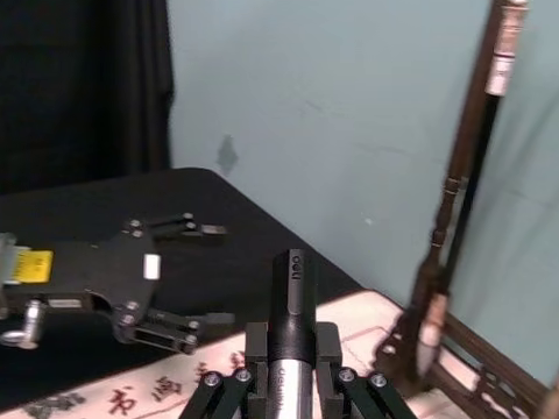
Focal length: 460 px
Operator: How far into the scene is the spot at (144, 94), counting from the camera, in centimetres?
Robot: The spot at (144, 94) sits about 83.2 cm away.
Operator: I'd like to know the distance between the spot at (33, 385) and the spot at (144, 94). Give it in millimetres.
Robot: They're about 584 mm apart.
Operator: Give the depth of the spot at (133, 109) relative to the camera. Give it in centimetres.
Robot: Estimated at 83.0 cm.
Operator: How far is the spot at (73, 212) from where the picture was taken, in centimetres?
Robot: It's 63.5 cm away.
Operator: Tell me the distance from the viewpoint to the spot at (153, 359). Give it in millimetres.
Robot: Around 409 mm.
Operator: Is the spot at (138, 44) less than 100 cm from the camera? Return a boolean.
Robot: true
